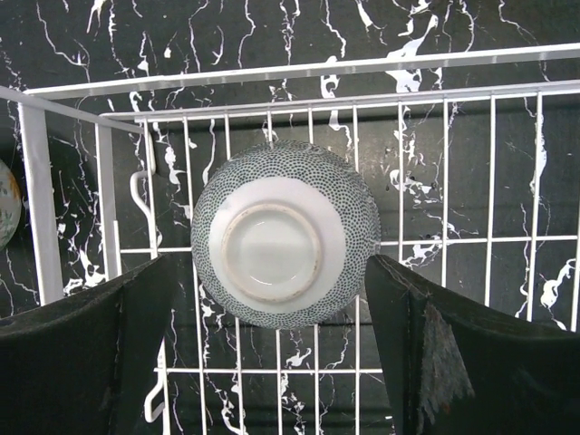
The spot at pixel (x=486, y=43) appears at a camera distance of 24.2 centimeters.
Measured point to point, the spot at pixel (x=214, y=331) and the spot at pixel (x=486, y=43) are 29.0 centimeters apart.
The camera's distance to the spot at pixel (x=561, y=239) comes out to 25.2 centimeters.
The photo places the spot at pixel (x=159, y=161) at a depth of 27.4 centimeters.
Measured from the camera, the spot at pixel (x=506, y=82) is 24.4 centimeters away.
